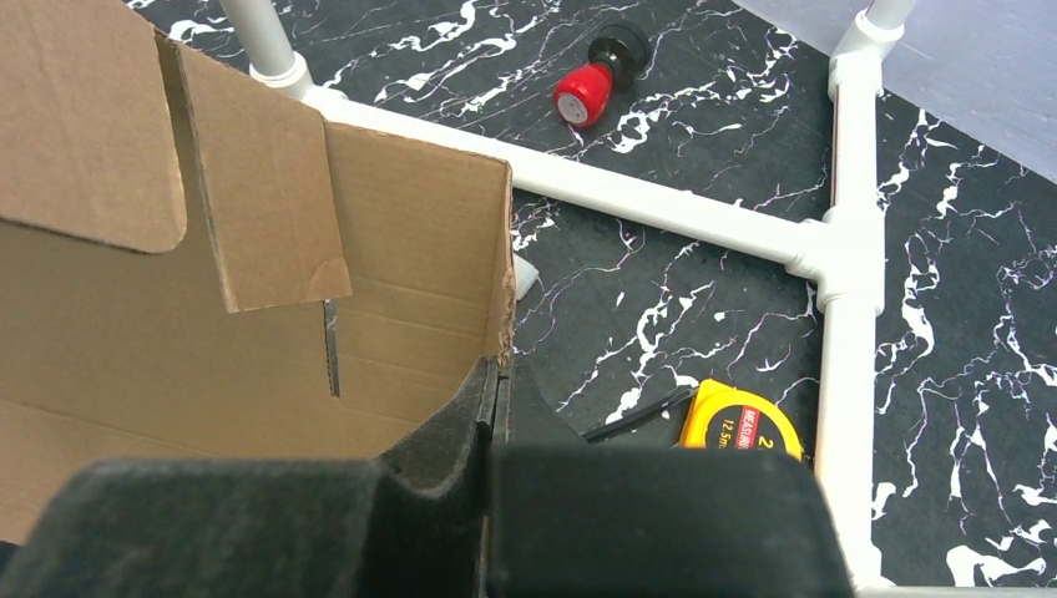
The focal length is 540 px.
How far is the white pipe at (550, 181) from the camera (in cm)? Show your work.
True span ~ 2.5 cm
Opposite edges: (546, 196), (558, 157)
Apparent span = sqrt((558 - 546)**2 + (196 - 157)**2) = 41 px
Distance = focal length * true span / apparent span = 540 * 2.5 / 41 = 32.9 cm
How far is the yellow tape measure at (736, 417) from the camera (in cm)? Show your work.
True span ~ 5.1 cm
Opposite edges: (689, 412), (792, 424)
Apparent span = sqrt((792 - 689)**2 + (424 - 412)**2) = 104 px
Distance = focal length * true span / apparent span = 540 * 5.1 / 104 = 26.5 cm
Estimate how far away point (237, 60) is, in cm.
39.8
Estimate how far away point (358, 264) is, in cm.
17.8
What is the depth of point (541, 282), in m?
0.32
